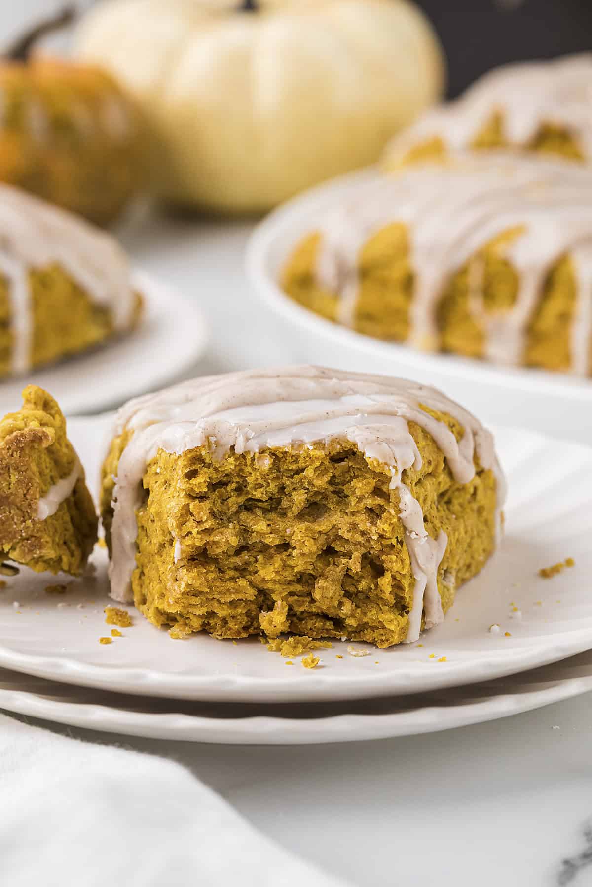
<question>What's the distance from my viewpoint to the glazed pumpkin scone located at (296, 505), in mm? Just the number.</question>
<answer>359</answer>
